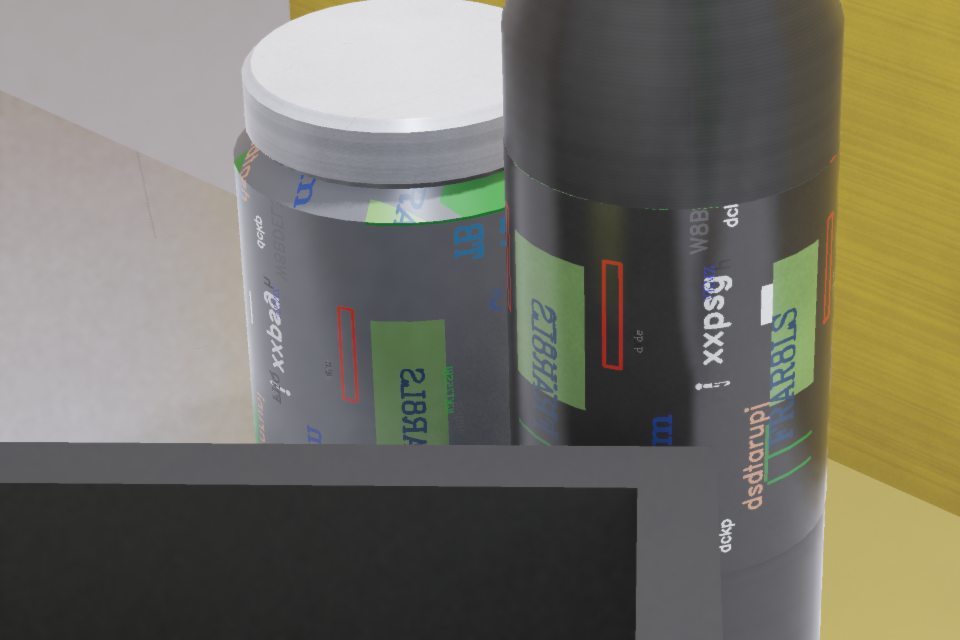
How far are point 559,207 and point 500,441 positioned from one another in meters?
0.100

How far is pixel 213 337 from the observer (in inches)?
26.37

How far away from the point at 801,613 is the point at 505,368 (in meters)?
0.081

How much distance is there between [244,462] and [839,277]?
1.692 feet

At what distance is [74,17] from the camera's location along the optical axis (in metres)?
3.125

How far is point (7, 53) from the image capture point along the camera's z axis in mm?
3038

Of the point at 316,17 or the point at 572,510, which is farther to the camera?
the point at 316,17

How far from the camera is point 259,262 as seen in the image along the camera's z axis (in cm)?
55.8

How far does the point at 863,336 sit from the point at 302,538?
20.41 inches

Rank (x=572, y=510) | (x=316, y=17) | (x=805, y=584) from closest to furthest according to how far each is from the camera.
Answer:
(x=572, y=510) < (x=805, y=584) < (x=316, y=17)

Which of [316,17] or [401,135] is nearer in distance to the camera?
[401,135]

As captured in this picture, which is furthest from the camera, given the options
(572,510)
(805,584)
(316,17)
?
(316,17)

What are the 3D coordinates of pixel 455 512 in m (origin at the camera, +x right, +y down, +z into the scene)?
(-0.004, 0.033, 0.469)

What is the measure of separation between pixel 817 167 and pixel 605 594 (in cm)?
8.2

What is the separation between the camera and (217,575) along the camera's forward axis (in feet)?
1.568

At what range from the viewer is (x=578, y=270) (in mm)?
479

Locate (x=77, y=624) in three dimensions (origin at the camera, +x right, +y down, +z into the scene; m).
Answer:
(-0.071, 0.054, 0.485)

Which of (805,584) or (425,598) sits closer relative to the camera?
(425,598)

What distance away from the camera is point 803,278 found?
48.4cm

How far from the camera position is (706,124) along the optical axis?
0.459 m

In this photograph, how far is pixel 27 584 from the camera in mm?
481

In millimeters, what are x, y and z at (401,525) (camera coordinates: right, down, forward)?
(-13, 35, 471)

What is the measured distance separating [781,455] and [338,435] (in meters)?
0.106
